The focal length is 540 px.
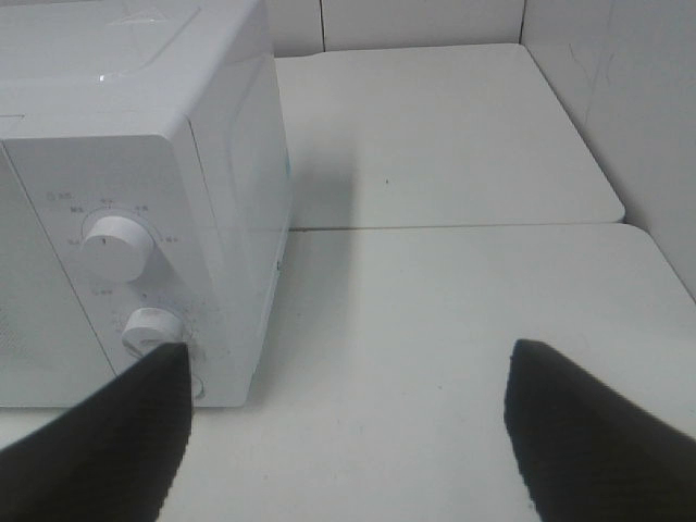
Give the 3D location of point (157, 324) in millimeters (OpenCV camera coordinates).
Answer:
(-125, 56, 358)

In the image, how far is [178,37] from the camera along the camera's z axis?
15.93 inches

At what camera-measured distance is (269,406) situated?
0.446m

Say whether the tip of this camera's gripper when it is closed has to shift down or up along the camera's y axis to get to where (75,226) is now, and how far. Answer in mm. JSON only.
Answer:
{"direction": "up", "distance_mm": 39}

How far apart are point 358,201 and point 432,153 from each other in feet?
0.491

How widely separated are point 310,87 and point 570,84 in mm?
421

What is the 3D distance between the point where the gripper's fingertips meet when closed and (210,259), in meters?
0.249

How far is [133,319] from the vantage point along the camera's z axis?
0.360 m

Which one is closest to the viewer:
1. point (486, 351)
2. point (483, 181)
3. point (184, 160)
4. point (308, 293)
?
point (184, 160)

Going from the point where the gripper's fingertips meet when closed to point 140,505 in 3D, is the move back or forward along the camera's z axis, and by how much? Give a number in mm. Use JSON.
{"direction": "back", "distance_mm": 26}

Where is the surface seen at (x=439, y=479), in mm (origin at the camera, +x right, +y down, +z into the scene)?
(65, 170, 389)

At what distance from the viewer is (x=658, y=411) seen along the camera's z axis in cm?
42.6

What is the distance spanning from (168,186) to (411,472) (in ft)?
0.857

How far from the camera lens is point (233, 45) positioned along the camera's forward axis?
40.7 cm

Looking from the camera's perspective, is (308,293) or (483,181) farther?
(483,181)

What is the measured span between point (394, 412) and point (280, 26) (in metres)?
0.801

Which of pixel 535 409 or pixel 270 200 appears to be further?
pixel 270 200

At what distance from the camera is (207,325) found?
0.378 m

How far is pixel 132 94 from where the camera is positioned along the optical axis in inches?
12.72

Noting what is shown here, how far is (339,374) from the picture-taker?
0.467 meters

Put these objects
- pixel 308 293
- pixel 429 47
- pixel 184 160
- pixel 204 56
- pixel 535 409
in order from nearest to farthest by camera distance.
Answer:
pixel 535 409 < pixel 184 160 < pixel 204 56 < pixel 308 293 < pixel 429 47

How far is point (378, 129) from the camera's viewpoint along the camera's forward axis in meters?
0.814

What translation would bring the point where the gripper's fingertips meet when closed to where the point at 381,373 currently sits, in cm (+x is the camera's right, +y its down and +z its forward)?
(2.8, 8.4, 34.6)

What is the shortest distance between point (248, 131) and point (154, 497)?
1.238 feet

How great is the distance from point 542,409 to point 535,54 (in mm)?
964

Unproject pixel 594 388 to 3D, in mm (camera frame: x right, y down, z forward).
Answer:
(43, 26, 96)

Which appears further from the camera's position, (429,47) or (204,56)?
(429,47)
